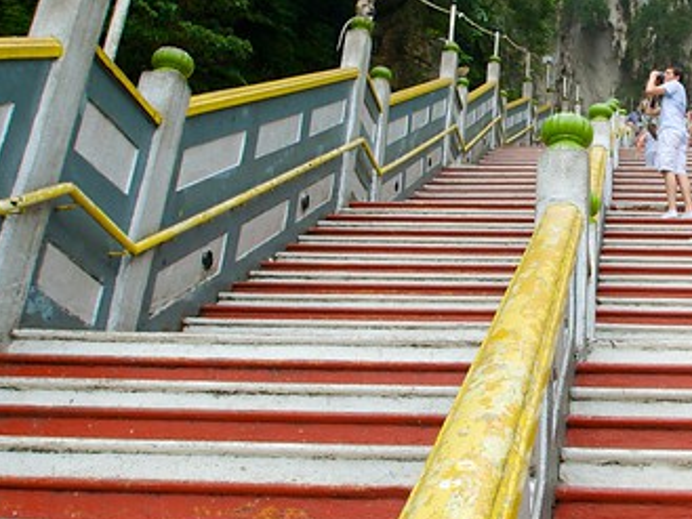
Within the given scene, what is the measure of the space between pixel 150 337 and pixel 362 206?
416 centimetres

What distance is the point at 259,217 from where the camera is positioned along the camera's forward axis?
6.51 m

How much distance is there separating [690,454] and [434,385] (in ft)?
3.82

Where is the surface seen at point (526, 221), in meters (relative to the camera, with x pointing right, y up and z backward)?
(1.73, 0.35, -7.25)

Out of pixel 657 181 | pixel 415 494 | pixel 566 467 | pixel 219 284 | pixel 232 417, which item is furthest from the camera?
pixel 657 181

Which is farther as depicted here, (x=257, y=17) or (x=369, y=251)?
(x=257, y=17)

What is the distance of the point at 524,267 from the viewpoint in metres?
2.50

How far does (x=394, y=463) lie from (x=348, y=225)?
15.8ft

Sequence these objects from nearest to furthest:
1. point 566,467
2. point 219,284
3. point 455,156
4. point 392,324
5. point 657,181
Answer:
point 566,467, point 392,324, point 219,284, point 657,181, point 455,156

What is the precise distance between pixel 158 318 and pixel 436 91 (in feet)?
22.2

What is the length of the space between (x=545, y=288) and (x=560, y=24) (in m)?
33.0

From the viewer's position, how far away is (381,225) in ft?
24.5

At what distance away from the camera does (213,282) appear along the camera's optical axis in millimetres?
5962

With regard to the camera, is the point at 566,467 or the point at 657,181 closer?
the point at 566,467

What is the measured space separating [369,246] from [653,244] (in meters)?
2.44

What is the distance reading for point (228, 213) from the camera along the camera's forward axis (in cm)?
606

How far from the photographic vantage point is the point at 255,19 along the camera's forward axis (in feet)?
43.5

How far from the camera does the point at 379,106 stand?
29.2ft

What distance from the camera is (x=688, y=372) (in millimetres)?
3392

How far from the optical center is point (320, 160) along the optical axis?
724 cm

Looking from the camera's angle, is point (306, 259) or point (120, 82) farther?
point (306, 259)

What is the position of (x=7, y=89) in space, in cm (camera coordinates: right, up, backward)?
(-154, 87, -432)

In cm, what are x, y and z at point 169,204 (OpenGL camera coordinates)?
(-103, 39, -545)
